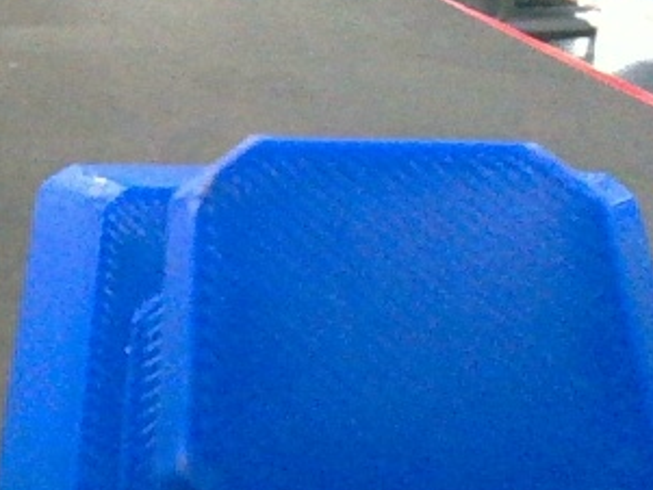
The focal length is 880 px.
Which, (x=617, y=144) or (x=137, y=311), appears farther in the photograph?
(x=617, y=144)

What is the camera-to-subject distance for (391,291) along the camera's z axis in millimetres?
68

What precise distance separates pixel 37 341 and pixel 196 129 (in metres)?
0.763

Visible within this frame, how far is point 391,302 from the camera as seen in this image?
2.67 inches

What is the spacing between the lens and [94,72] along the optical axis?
940 mm

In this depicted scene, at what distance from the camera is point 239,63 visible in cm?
100.6

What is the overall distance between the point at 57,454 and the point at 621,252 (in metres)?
0.047

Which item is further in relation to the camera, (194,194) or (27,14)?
(27,14)

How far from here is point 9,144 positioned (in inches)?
29.33

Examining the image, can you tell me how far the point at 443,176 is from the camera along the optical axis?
0.073 m

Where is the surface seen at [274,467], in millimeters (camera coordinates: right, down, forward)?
(-3, 15, 58)

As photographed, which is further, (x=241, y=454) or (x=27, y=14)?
(x=27, y=14)

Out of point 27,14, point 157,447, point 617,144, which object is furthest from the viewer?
point 27,14

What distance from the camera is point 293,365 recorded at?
63 mm

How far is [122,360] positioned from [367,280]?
0.071 feet

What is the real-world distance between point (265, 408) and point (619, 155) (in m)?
0.843

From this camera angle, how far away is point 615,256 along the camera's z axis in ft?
0.227

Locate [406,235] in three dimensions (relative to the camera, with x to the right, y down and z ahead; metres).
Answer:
(0.006, -0.001, 0.070)

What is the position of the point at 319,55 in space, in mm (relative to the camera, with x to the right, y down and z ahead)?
(-10, -225, 1066)

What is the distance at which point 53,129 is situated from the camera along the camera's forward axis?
0.786 meters

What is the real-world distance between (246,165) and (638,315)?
1.24 inches

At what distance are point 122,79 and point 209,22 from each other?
26.4cm

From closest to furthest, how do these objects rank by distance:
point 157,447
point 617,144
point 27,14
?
1. point 157,447
2. point 617,144
3. point 27,14
